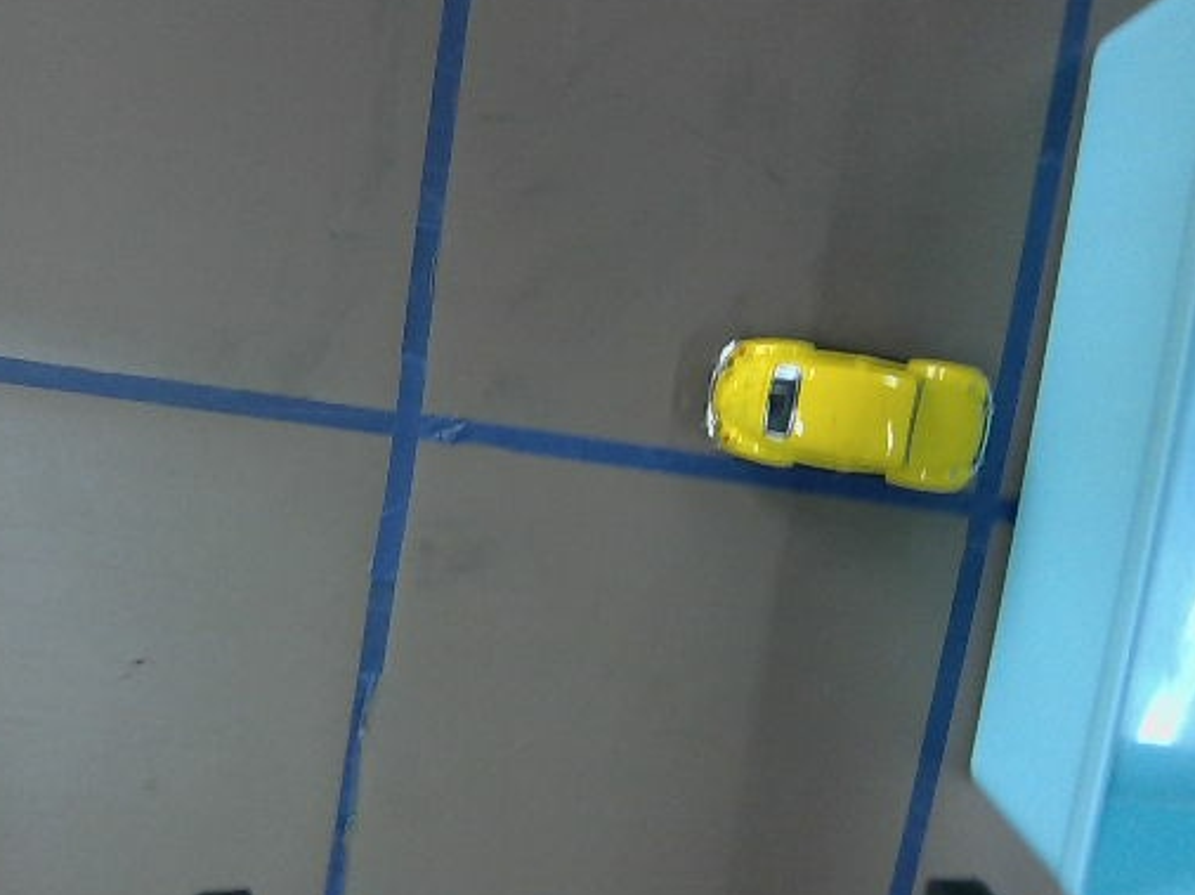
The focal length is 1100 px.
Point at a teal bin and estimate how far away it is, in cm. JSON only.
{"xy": [1087, 537], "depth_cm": 38.8}
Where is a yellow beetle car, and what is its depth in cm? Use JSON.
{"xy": [846, 416], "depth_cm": 40.8}
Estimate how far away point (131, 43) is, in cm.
41.1
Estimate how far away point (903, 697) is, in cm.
45.9
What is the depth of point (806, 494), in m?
0.447
